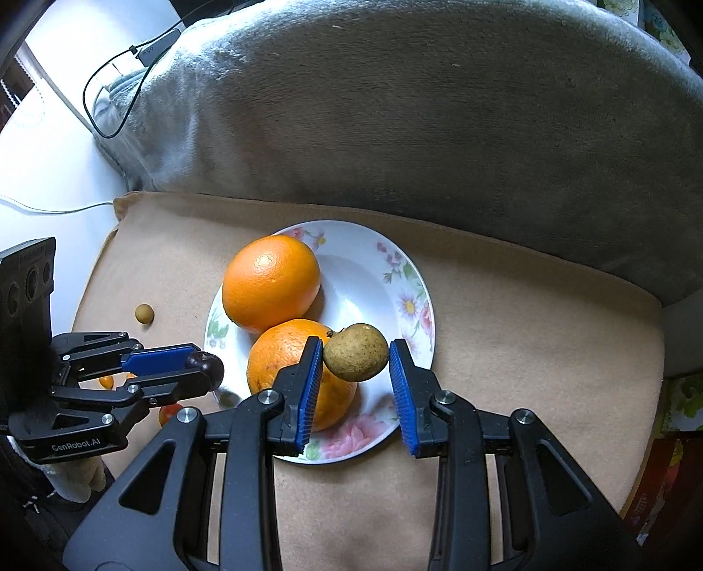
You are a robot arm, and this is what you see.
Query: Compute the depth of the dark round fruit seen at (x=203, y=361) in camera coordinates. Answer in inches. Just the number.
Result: 5.6
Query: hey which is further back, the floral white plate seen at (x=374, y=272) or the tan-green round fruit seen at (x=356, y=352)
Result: floral white plate
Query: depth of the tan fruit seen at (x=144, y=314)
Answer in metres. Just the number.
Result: 0.253
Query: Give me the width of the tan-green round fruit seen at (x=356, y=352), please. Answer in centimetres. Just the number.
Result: 2.8
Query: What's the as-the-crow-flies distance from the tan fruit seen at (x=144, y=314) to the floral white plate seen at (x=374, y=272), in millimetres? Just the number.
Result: 275
